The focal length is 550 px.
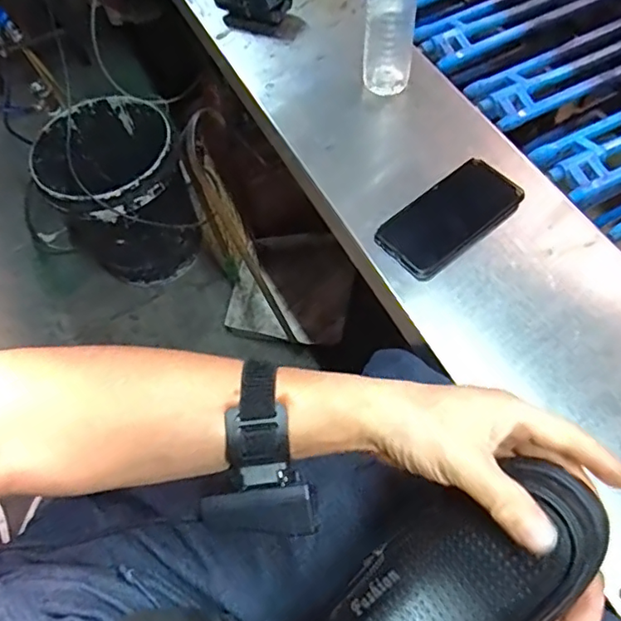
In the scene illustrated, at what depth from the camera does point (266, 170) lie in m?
1.327

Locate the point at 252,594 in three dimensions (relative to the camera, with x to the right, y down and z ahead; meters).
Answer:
(-0.043, 0.209, 0.409)

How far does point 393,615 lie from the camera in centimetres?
31.9

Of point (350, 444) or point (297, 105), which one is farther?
point (297, 105)

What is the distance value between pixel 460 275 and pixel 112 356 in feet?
1.243

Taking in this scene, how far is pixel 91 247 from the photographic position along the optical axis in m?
1.527

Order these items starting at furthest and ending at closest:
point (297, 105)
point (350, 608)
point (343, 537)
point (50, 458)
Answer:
point (297, 105)
point (343, 537)
point (350, 608)
point (50, 458)

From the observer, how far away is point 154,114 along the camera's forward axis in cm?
131.8

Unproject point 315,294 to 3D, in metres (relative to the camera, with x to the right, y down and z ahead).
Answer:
(0.013, -0.040, 1.369)

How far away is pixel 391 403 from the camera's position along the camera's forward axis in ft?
1.056

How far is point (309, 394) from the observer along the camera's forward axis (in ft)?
1.072

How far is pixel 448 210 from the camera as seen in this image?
23.91 inches

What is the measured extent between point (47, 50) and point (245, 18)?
137.0 centimetres

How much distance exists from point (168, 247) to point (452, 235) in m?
0.932

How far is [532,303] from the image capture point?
558 mm

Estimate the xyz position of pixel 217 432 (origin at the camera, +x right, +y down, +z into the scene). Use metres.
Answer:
(-0.054, 0.070, 0.321)

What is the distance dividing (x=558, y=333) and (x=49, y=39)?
190.8cm

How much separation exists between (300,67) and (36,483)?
64.7 centimetres

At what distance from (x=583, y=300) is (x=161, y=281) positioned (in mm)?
1140

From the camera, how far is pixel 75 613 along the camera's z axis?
352 millimetres

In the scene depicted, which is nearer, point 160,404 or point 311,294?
point 160,404

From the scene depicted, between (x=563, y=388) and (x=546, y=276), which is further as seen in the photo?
(x=546, y=276)

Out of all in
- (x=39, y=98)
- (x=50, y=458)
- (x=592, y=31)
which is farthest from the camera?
(x=39, y=98)
